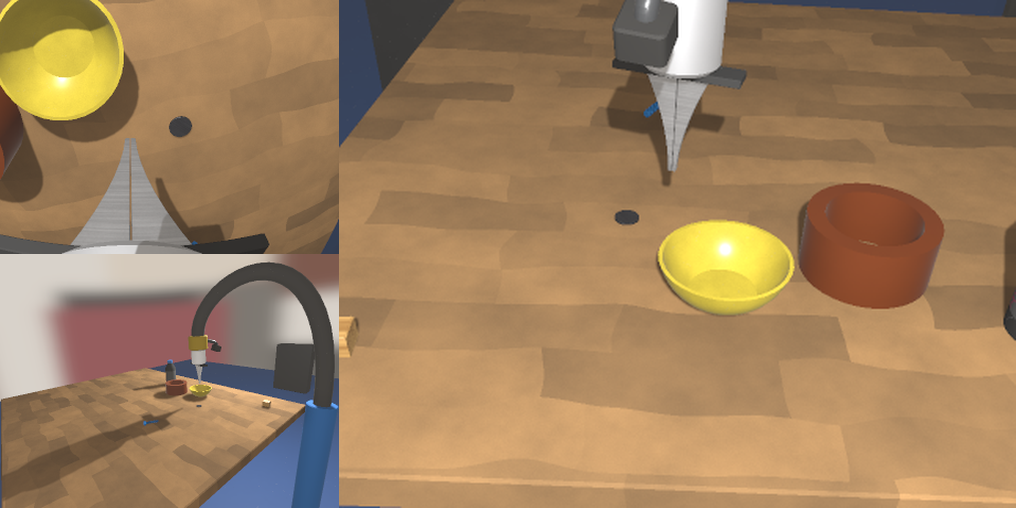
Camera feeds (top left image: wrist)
range delta the spot at (161, 90) minus the bowl near (56, 52): 3 cm.
range delta the spot at (311, 246) minus the spot at (298, 153): 16 cm.
range delta the spot at (289, 226) minus the spot at (55, 199): 11 cm.
measured depth of the coin near (180, 126): 23 cm.
the spot at (151, 115) depth from viewpoint: 22 cm.
the spot at (192, 138) distance to camera: 24 cm.
direct distance the bowl near (56, 52)–the spot at (192, 138): 15 cm.
